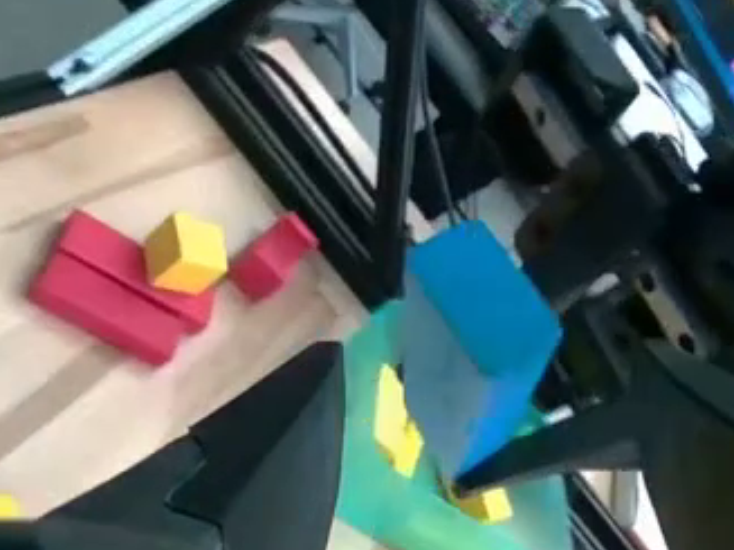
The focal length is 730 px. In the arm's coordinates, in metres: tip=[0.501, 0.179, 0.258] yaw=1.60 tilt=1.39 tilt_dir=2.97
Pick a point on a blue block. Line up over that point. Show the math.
Blue block: pixel (476, 342)
Spot straight below the gripper: below the image
Offset right in the image ~ 0.005 m
Offset up in the image ~ 0.015 m
Image right, in the arm's axes = (cos(yaw), sin(yaw)) = (cos(1.60), sin(1.60)) = (-0.029, 1.000)
Image up, in the arm's axes = (-sin(yaw), cos(yaw)) = (-1.000, -0.029)
Move = offset right * image right + offset up * image up = 0.005 * (-0.029, 1.000) + 0.015 * (-1.000, -0.029) = (-0.015, 0.005) m
New position = tip + move = (0.501, 0.179) + (-0.015, 0.005) = (0.486, 0.184) m
Distance to move = sqrt((-0.015)**2 + 0.005**2) = 0.016 m
Lined up before moving (within 0.02 m)? 0.016 < 0.02, so yes
